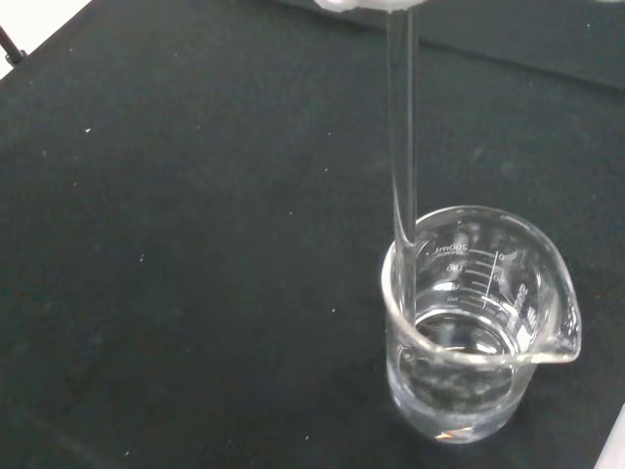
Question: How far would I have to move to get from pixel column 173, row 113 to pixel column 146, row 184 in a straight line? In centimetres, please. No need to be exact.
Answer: In the real scene, pixel column 173, row 113 and pixel column 146, row 184 are separated by 7 cm, point to point.

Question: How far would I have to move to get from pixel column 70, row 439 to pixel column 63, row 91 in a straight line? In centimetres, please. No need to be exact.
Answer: In the real scene, pixel column 70, row 439 and pixel column 63, row 91 are separated by 27 cm, point to point.

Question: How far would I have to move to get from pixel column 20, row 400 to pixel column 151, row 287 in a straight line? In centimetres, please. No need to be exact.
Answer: In the real scene, pixel column 20, row 400 and pixel column 151, row 287 are separated by 9 cm, point to point.

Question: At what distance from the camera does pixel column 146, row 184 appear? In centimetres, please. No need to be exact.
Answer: Pixel column 146, row 184 has a depth from the camera of 39 cm.

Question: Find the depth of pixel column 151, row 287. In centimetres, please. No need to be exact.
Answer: In camera coordinates, pixel column 151, row 287 has a depth of 35 cm.

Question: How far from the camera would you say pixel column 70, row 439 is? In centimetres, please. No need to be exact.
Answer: The camera is separated from pixel column 70, row 439 by 30 cm.

